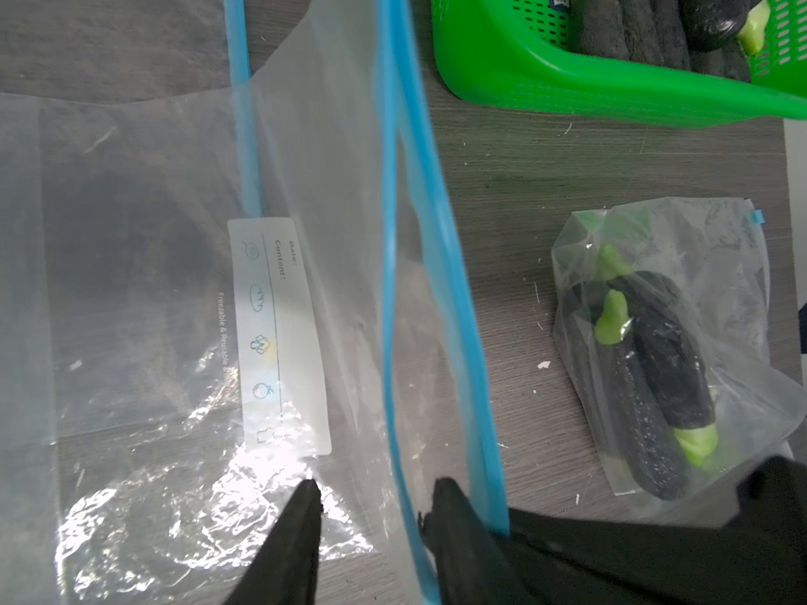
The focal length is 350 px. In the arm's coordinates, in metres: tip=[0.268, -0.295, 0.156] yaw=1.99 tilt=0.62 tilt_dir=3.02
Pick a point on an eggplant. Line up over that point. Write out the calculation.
Eggplant: pixel (705, 22)
Where the gripper would land: (297, 399)
Offset right in the image ≈ 0.300 m
Offset up in the image ≈ 0.261 m
Image right, in the arm's axes = (cos(yaw), sin(yaw)) = (cos(1.99), sin(1.99)) = (-0.407, 0.913)
Image up, in the arm's axes = (-sin(yaw), cos(yaw)) = (-0.913, -0.407)
Move = offset right * image right + offset up * image up = 0.300 * (-0.407, 0.913) + 0.261 * (-0.913, -0.407) = (-0.360, 0.168) m
Target = tip + move = (0.268, -0.295) + (-0.360, 0.168) = (-0.092, -0.127) m
Length of the move = sqrt((-0.360)^2 + 0.168^2) = 0.397 m
Lined up before moving (within 0.02 m)? 0.397 >= 0.02, so no
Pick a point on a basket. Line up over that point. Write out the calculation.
Basket: pixel (506, 62)
Where the gripper would land: (297, 399)
Offset right in the image ≈ 0.097 m
Offset up in the image ≈ 0.175 m
Image right, in the arm's axes = (cos(yaw), sin(yaw)) = (cos(1.99), sin(1.99)) = (-0.407, 0.913)
Image up, in the arm's axes = (-sin(yaw), cos(yaw)) = (-0.913, -0.407)
Move = offset right * image right + offset up * image up = 0.097 * (-0.407, 0.913) + 0.175 * (-0.913, -0.407) = (-0.199, 0.017) m
Target = tip + move = (0.268, -0.295) + (-0.199, 0.017) = (0.069, -0.278) m
Length of the move = sqrt((-0.199)^2 + 0.017^2) = 0.200 m
Lined up before moving (within 0.02 m)? 0.200 >= 0.02, so no
